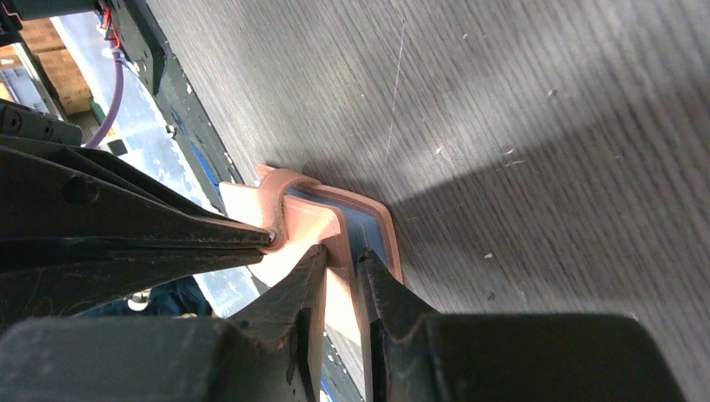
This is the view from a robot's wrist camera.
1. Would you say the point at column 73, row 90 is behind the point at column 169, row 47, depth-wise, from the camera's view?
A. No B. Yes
B
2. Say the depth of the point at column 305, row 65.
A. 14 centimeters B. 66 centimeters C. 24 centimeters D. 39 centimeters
A
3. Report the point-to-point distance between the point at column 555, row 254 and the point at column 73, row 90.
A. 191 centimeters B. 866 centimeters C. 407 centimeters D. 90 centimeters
C
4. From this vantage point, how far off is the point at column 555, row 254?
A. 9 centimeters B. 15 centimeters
A
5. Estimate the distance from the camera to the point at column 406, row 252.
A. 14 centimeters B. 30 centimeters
A
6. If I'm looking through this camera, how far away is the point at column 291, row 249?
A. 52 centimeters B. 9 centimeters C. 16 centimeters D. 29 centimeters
C
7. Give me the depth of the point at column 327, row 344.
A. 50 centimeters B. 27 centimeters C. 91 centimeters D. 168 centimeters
B
